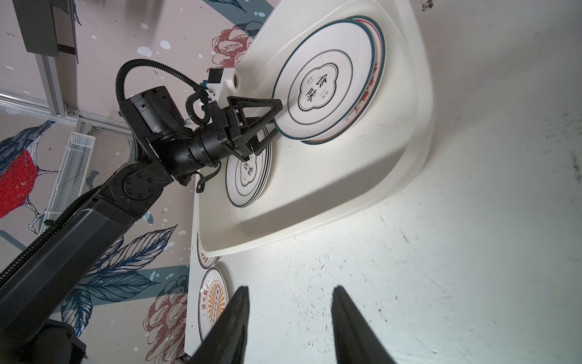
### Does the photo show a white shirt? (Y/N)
N.

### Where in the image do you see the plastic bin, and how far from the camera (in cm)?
x=314, y=189, 32.0 centimeters

